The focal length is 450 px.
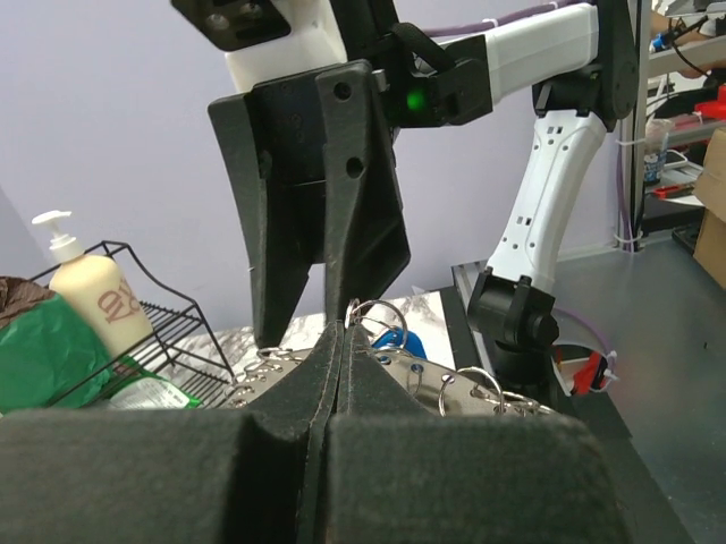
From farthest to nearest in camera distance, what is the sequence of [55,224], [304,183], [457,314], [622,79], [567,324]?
1. [457,314]
2. [567,324]
3. [55,224]
4. [622,79]
5. [304,183]

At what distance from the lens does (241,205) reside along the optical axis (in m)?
0.210

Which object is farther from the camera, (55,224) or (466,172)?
(466,172)

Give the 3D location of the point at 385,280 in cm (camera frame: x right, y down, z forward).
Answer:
(1.0, 0.2, 22.8)

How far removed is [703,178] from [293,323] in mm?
664

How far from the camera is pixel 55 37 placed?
65.6 cm

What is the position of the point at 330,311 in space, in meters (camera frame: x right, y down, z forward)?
(-0.014, 0.014, 0.182)

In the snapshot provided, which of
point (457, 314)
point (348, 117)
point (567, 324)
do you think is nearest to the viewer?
point (348, 117)

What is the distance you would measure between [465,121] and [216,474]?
32.3 centimetres

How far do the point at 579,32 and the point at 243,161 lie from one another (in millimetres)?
361

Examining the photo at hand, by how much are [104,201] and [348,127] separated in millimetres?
743

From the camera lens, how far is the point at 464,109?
30.9 centimetres

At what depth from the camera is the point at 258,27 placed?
0.192m

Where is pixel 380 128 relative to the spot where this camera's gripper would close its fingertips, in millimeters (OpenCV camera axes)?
(13, -87, 53)

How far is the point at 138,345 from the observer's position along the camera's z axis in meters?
0.535

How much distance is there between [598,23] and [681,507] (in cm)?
44.4

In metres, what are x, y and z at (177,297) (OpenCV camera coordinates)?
(-0.368, 0.039, 0.865)

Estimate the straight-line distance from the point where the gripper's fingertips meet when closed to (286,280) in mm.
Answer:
79

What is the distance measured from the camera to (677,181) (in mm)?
924

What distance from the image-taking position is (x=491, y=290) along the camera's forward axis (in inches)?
19.37

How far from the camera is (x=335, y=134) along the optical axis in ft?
0.633

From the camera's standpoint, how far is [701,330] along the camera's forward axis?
0.555 metres

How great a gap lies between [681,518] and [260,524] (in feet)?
1.551

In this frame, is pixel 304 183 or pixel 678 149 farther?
pixel 678 149

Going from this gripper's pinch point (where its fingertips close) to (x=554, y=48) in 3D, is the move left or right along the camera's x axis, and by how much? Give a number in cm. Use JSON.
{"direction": "right", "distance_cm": 17.3}

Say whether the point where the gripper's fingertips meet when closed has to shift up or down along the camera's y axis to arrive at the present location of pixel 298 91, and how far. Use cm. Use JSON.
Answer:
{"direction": "up", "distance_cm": 10.5}

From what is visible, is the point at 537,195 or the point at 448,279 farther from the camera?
the point at 448,279
